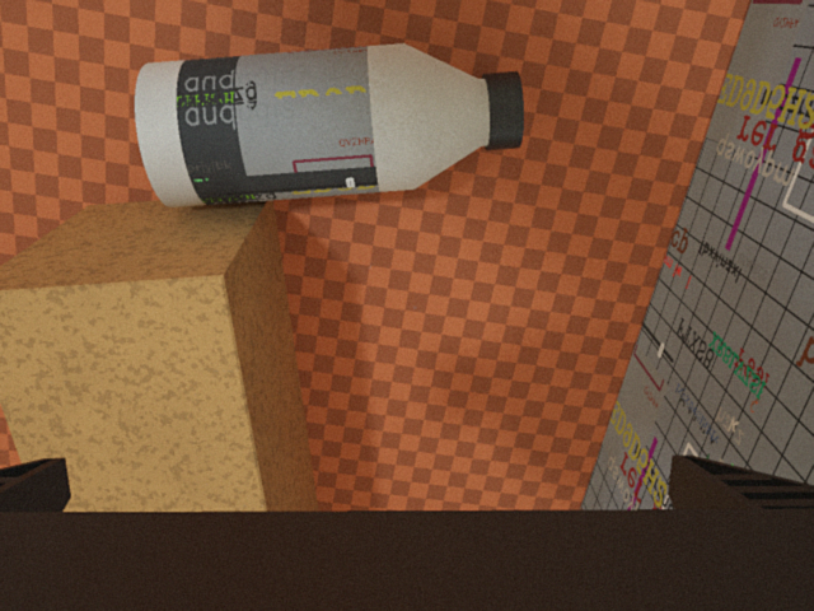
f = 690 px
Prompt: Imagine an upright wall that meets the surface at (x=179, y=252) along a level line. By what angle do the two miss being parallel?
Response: Approx. 0 deg.

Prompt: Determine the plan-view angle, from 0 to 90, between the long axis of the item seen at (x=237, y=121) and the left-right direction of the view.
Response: Approx. 4 deg.

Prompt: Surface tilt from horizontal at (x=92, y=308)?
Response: Approx. 0 deg.

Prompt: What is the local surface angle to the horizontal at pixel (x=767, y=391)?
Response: Approx. 90 deg.

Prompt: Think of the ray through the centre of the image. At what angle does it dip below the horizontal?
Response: Approx. 66 deg.

